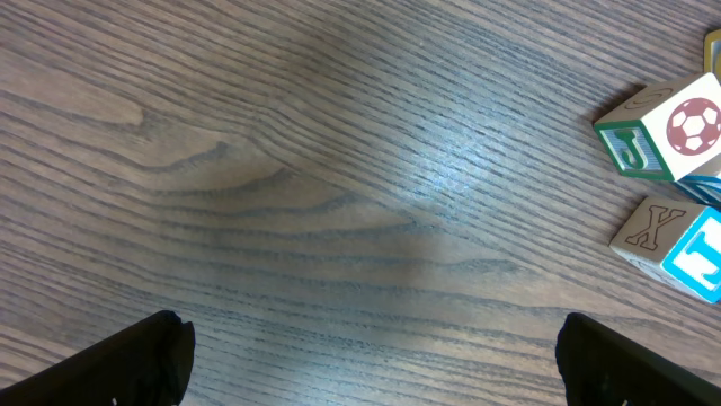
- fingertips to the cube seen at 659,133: Right 0.113 m, up 0.036 m, forward 0.064 m.
